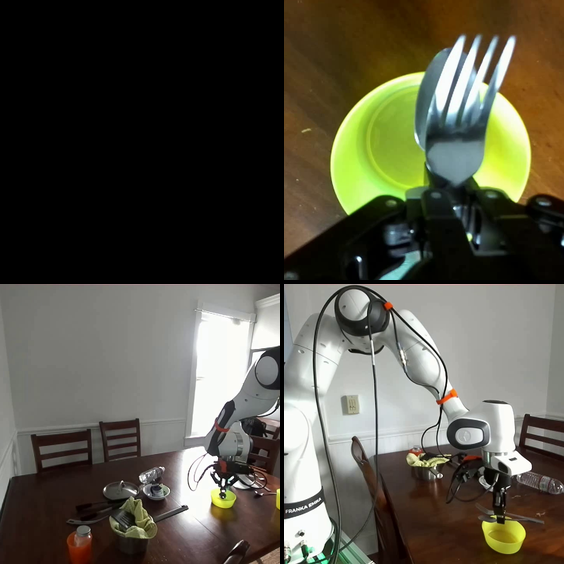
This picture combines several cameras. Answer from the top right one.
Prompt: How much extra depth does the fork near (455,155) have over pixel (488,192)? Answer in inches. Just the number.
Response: 1.0

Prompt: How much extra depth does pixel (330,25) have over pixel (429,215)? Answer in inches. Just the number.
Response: 3.4

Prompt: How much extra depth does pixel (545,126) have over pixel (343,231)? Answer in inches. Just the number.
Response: 5.4

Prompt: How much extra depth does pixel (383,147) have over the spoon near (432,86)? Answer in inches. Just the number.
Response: 2.7

